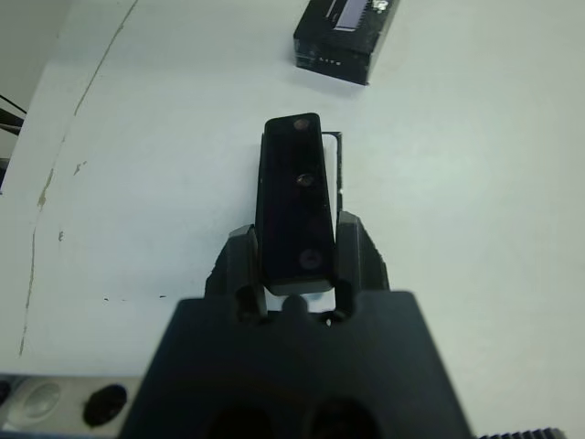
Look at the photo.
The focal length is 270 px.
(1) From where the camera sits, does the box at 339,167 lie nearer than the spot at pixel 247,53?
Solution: Yes.
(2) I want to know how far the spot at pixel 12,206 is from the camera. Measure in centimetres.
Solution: The spot at pixel 12,206 sits about 18.5 cm away.
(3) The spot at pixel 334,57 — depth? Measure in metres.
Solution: About 0.179 m.
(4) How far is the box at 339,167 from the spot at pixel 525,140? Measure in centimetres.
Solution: Estimated: 12.7 cm.
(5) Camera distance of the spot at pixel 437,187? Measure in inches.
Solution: It's 6.7 in away.
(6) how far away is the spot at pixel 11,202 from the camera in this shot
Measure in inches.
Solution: The spot at pixel 11,202 sits about 7.3 in away.
